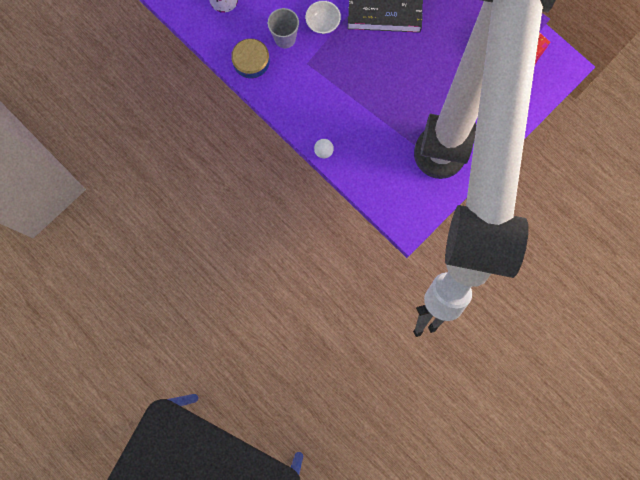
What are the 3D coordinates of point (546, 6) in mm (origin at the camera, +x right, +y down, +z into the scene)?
(308, -317, 954)

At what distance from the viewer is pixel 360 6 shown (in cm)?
160.4

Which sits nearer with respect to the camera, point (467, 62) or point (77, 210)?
point (467, 62)

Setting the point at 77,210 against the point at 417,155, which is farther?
the point at 77,210

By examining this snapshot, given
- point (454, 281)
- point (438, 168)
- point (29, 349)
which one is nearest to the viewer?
point (454, 281)

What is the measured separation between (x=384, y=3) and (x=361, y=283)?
3.203ft

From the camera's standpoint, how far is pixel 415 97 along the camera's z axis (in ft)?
5.227

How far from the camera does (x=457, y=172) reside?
1549 millimetres

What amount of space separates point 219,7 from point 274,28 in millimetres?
138

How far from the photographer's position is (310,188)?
2.360 m

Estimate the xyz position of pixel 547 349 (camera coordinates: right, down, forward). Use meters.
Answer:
(0.732, 0.353, 2.261)

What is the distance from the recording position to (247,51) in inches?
62.13

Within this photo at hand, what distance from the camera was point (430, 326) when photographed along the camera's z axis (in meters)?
1.223

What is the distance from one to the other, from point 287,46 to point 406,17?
0.279 m

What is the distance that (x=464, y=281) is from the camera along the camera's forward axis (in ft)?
3.397

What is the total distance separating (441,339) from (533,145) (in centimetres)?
73.2

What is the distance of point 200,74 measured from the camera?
243.5 cm
